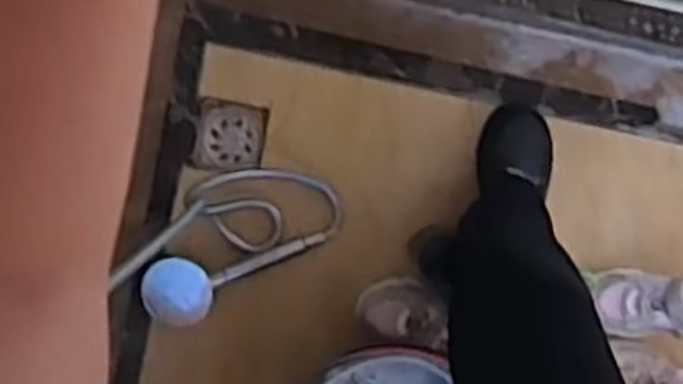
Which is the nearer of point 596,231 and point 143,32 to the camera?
point 143,32

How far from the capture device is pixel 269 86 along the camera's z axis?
53.86 inches

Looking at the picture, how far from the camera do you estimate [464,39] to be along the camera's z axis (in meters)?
1.391

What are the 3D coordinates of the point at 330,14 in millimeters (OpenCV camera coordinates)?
(-15, -241, 1369)

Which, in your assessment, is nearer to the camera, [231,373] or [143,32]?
[143,32]

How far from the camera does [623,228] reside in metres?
1.405

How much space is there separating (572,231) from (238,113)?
49.5cm

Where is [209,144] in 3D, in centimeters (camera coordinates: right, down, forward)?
(-18.3, -6.6, 139.2)

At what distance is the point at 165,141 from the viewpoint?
1373mm

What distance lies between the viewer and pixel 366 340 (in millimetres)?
1365

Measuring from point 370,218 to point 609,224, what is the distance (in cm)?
33.3

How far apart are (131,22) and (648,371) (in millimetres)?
1156

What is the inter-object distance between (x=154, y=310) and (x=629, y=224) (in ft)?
2.192

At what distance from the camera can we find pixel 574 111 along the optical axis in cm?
142.2

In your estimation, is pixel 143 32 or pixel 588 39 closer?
pixel 143 32

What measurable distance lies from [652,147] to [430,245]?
0.359m

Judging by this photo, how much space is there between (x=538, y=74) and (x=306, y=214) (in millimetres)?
381

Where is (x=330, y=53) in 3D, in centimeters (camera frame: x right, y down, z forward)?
(-1.5, -19.3, 139.7)

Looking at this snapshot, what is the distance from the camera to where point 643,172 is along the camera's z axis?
1395 millimetres

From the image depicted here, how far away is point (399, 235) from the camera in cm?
138.9

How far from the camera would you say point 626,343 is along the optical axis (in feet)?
4.508
